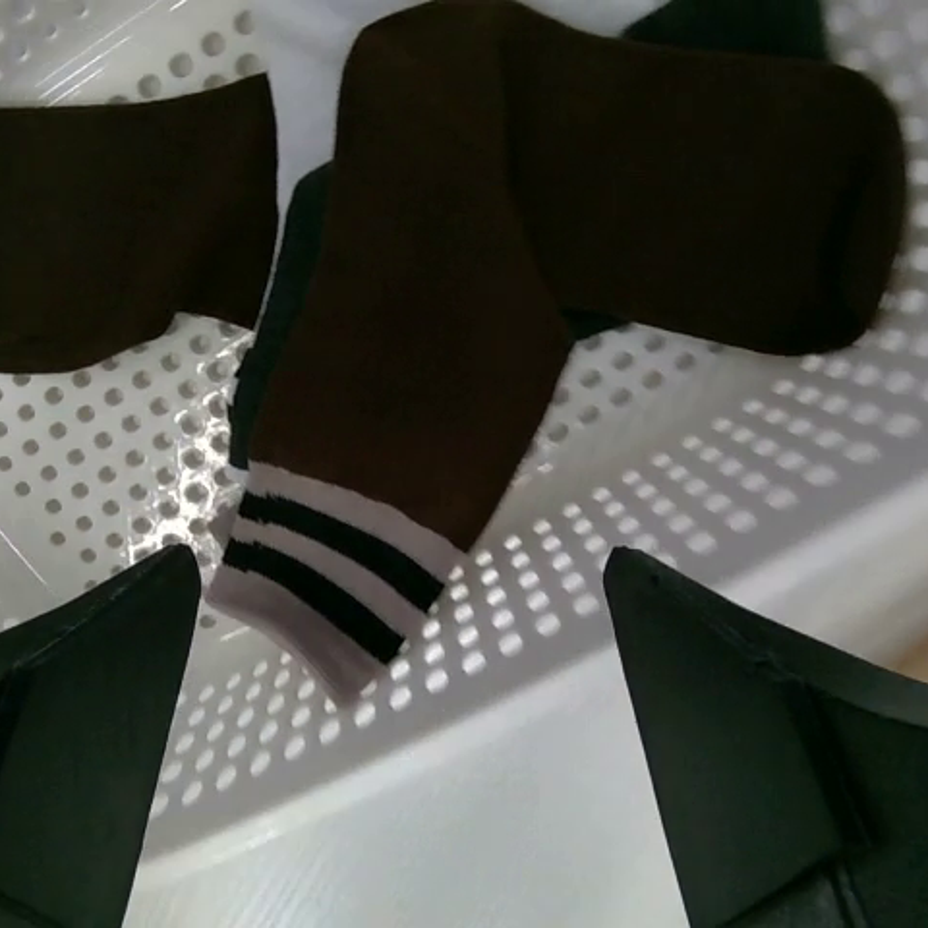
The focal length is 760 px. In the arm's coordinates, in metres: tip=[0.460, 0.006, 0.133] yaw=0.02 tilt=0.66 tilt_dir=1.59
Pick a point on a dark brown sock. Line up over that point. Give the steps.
Dark brown sock: at (414, 331)
Going straight down, the gripper lands at: (409, 485)
Offset right in the image ≈ 0.001 m
Offset up in the image ≈ 0.045 m
Image right, in the arm's axes = (cos(yaw), sin(yaw)) = (cos(0.02), sin(0.02)) = (1.000, 0.020)
Image up, in the arm's axes = (-sin(yaw), cos(yaw)) = (-0.020, 1.000)
Move = offset right × image right + offset up × image up = 0.001 × (1.000, 0.020) + 0.045 × (-0.020, 1.000) = (0.000, 0.045) m
New position = tip + move = (0.460, 0.006) + (0.000, 0.045) = (0.460, 0.051) m
Length of the move = √(0.000² + 0.045²) = 0.045 m
Lined up already (within 0.02 m)? 0.045 ≥ 0.02, so no
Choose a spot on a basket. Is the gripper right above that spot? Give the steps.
Basket: at (667, 484)
Going straight down, the gripper lands at: (409, 485)
Offset right in the image ≈ 0.079 m
Offset up in the image ≈ -0.001 m
Image right, in the arm's axes = (cos(yaw), sin(yaw)) = (cos(0.02), sin(0.02)) = (1.000, 0.020)
Image up, in the arm's axes = (-sin(yaw), cos(yaw)) = (-0.020, 1.000)
Move = offset right × image right + offset up × image up = 0.079 × (1.000, 0.020) + (-0.001) × (-0.020, 1.000) = (0.079, 0.001) m
New position = tip + move = (0.460, 0.006) + (0.079, 0.001) = (0.539, 0.007) m
Length of the move = √(0.079² + 0.001²) = 0.079 m
Lined up (within 0.02 m)? 0.079 ≥ 0.02, so no
